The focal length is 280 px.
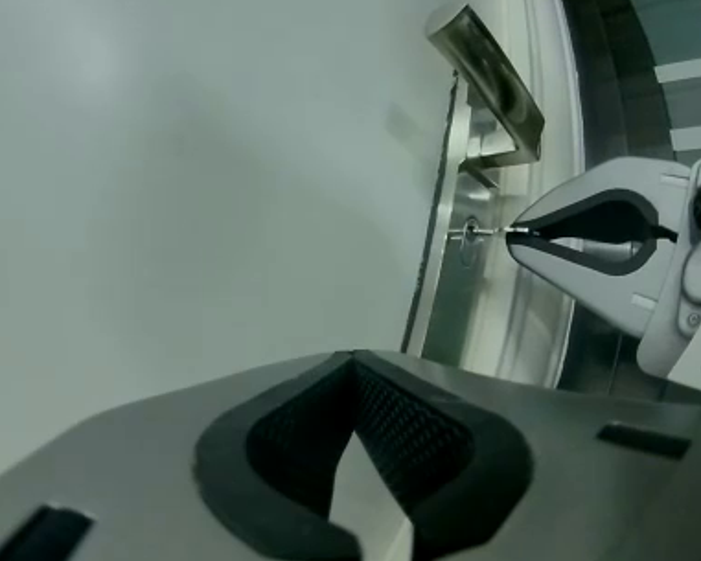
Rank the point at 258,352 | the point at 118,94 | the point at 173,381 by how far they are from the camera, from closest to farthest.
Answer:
the point at 118,94 → the point at 173,381 → the point at 258,352

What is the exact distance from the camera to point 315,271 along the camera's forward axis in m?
0.14

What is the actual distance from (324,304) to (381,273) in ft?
0.14

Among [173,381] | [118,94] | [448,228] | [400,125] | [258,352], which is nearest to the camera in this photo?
[118,94]

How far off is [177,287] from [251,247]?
0.04 m

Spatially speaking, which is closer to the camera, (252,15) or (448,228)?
(252,15)

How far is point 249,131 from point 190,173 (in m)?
0.03

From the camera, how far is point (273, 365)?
12.8 centimetres

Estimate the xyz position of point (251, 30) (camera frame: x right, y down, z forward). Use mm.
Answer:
(-49, -115, 93)

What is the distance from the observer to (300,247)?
0.13 meters

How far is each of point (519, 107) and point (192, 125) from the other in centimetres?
16.9

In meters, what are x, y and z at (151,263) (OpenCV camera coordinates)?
(-0.078, -0.003, 0.096)

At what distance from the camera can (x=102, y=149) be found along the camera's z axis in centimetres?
7.5

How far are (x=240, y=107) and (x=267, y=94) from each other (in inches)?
0.61

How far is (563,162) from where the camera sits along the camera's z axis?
237 millimetres

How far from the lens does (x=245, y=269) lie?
4.69 inches

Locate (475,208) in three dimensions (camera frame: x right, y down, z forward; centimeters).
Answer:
(9.6, -5.2, 19.5)

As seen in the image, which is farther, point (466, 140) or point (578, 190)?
point (466, 140)

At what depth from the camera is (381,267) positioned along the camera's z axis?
166mm

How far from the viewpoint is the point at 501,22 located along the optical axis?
220 millimetres

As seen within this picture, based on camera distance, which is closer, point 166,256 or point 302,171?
point 166,256

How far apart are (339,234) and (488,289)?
0.14 meters

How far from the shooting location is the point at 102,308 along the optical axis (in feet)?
0.29
